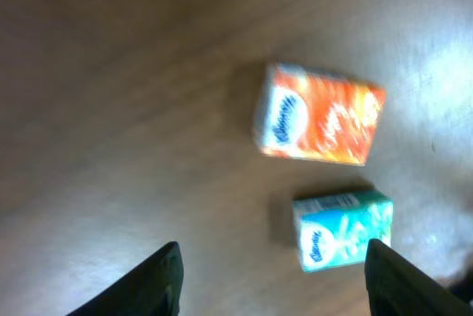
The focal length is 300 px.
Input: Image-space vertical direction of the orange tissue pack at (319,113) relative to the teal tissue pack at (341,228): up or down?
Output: up
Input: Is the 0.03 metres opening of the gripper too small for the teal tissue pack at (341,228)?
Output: yes
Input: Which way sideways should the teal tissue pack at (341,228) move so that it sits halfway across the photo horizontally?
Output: left
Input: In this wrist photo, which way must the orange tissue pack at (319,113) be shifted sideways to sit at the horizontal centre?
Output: left
